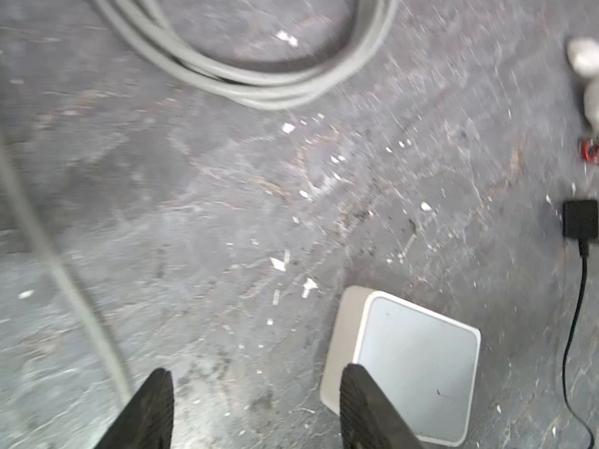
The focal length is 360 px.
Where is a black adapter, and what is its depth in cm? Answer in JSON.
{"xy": [593, 221], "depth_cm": 31.2}
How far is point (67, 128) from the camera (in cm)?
16.4
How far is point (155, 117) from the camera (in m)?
0.182
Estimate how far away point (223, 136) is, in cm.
19.6
